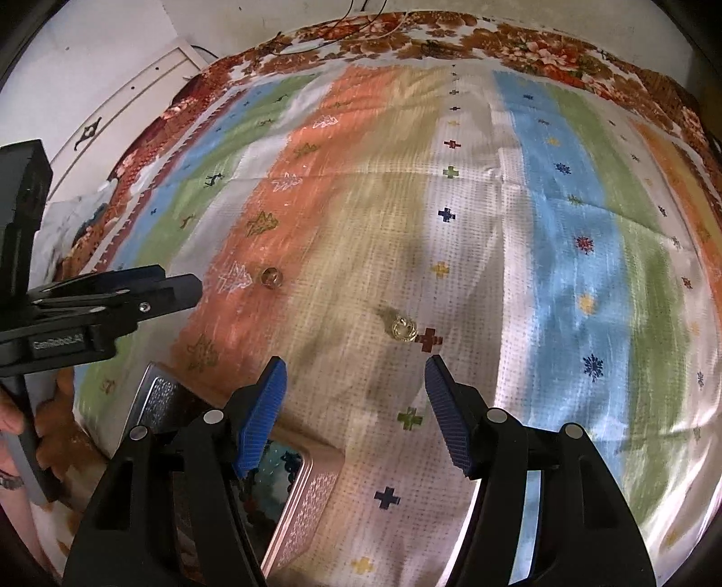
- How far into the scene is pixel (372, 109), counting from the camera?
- 35.6 cm
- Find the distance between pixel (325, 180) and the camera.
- 29.4 cm
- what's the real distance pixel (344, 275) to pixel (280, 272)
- 6.1 cm
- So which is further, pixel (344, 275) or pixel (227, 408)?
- Pixel (344, 275)
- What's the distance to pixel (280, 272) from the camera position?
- 24.7 cm
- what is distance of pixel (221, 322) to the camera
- 23.7 cm
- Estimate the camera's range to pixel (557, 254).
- 19.8 cm
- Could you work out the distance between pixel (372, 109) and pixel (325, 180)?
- 17.6 cm
